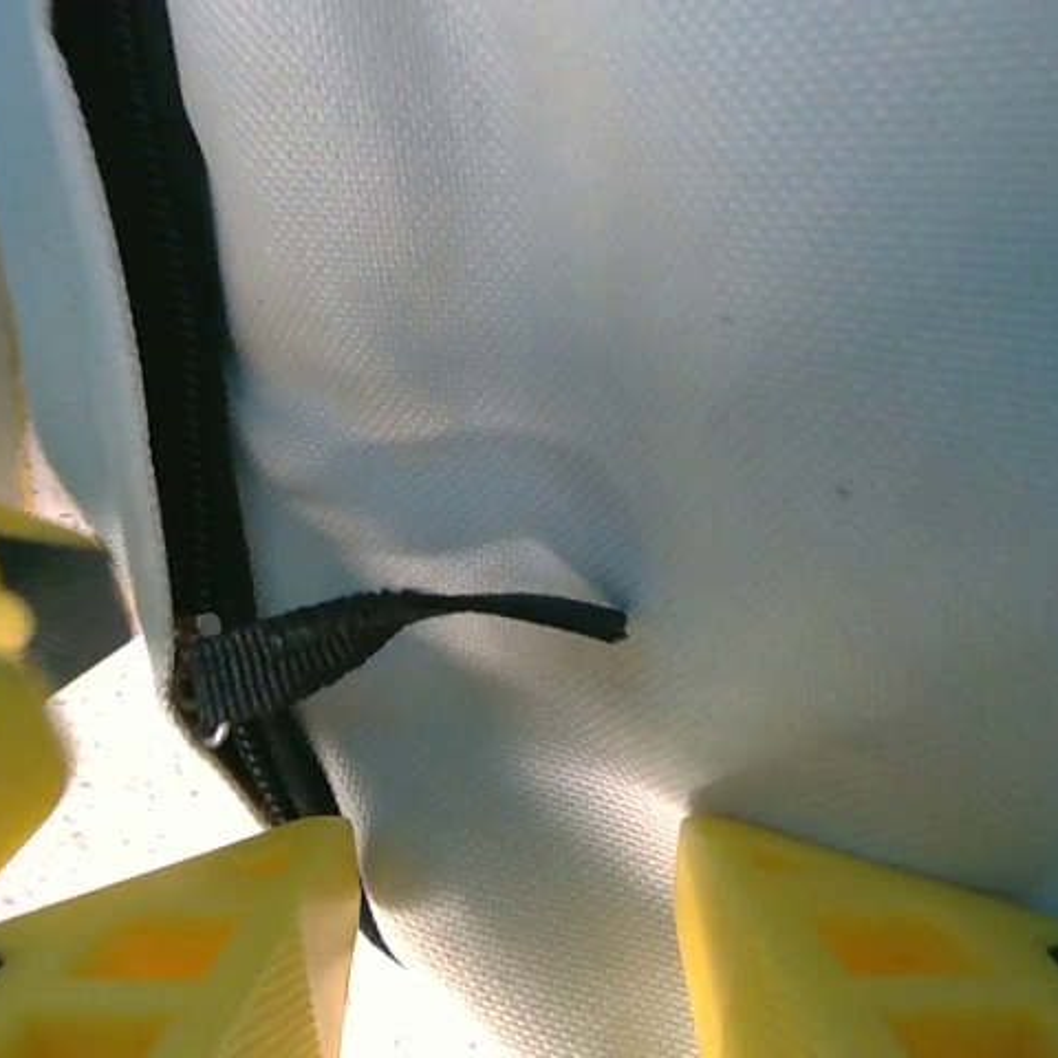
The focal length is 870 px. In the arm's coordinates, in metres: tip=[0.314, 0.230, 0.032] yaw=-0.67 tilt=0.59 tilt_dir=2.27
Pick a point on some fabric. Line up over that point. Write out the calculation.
Fabric: pixel (644, 402)
Spot straight below the gripper: (554, 818)
Gap right in the image ≈ 0.010 m
Gap up in the image ≈ 0.049 m
Image right, in the arm's axes = (cos(yaw), sin(yaw)) = (cos(-0.67), sin(-0.67)) = (0.784, -0.621)
Image up, in the arm's axes = (-sin(yaw), cos(yaw)) = (0.621, 0.784)
Move = gap right · image right + gap up · image up = 0.010 · (0.784, -0.621) + 0.049 · (0.621, 0.784) = (0.038, 0.032) m
Goal = tip + move = (0.314, 0.230) + (0.038, 0.032) = (0.352, 0.262) m
Length of the move = √(0.038² + 0.032²) = 0.050 m
Lined up to begin with (within 0.02 m)? 0.050 ≥ 0.02, so no
